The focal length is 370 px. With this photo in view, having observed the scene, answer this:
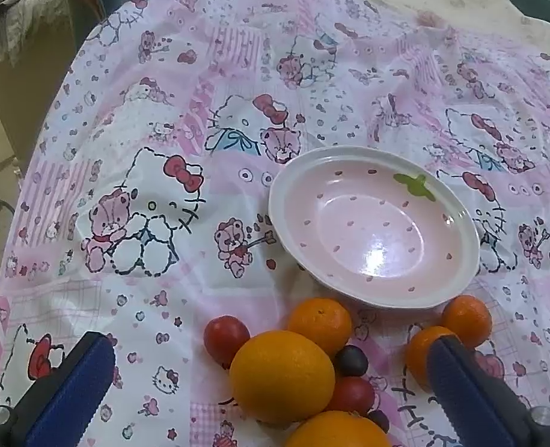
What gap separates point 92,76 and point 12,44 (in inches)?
15.16

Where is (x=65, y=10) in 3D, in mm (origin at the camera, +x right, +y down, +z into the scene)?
(-405, -417, 548)

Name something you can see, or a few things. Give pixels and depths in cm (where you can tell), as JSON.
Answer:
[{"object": "pink cartoon-print cloth", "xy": [159, 134], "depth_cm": 35.8}, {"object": "tangerine", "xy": [424, 353]}, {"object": "strawberry plate", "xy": [458, 229], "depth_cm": 33.0}]

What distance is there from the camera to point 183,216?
1.006 ft

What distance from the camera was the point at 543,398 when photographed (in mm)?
214

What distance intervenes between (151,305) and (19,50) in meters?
0.681

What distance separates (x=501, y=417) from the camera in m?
0.062

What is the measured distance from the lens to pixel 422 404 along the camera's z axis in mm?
225

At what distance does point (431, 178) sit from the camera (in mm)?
369

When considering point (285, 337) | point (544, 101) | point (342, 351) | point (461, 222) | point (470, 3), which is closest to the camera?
point (285, 337)

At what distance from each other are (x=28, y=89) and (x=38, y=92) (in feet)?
0.094

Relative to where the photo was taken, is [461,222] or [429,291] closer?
[429,291]

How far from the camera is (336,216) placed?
0.348m

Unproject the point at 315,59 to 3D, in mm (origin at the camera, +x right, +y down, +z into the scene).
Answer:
(62, -252, 529)

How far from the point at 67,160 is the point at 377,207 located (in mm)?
335

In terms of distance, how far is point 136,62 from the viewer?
0.445 meters

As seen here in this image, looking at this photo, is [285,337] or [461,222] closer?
[285,337]

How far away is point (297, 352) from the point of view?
0.658 ft
